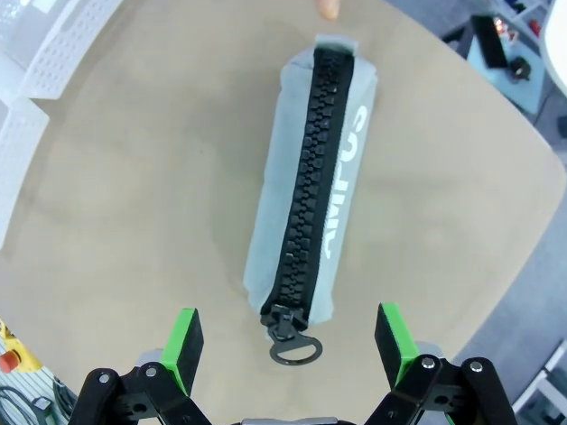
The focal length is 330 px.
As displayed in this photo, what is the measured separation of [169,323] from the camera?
1.016 feet

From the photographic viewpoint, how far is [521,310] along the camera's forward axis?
1164mm

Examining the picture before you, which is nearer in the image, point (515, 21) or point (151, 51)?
point (151, 51)

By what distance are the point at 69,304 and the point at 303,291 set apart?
0.291m

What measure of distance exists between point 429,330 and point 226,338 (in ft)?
0.672

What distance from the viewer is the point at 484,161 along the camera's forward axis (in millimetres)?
271

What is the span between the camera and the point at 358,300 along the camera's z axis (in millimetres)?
294

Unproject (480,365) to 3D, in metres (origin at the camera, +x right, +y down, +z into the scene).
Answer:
(0.069, 0.053, 0.091)

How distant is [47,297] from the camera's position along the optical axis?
0.319 m

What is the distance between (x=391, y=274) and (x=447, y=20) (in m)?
1.281

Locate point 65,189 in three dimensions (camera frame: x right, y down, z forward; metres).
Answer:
(-0.235, -0.026, 0.300)

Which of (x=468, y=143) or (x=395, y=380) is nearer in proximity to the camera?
(x=395, y=380)

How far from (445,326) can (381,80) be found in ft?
0.809

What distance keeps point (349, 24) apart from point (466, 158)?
164 mm

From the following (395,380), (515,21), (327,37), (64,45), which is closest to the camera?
(395,380)

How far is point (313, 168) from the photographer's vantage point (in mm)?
191

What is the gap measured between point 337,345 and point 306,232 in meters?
0.163

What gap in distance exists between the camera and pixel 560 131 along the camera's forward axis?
1.078 meters

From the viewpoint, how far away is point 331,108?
0.622ft

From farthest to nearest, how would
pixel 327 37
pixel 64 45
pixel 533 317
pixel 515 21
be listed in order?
pixel 533 317
pixel 515 21
pixel 64 45
pixel 327 37

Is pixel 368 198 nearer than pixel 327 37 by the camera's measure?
No

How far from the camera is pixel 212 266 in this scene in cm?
29.9

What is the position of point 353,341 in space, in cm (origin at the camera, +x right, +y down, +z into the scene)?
(6.9, 12.6, 30.0)
